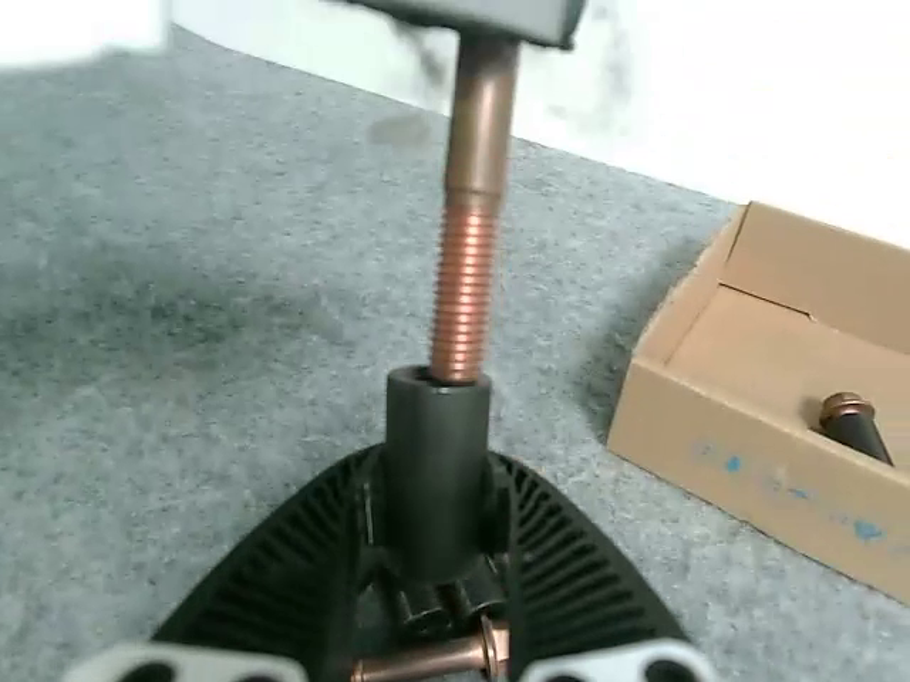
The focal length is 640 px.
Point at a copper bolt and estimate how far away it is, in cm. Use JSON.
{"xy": [488, 60], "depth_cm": 11.0}
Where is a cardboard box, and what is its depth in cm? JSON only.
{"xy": [788, 316], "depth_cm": 33.4}
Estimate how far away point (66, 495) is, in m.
0.228
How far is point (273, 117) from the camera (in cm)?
49.0
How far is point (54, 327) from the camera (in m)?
0.295
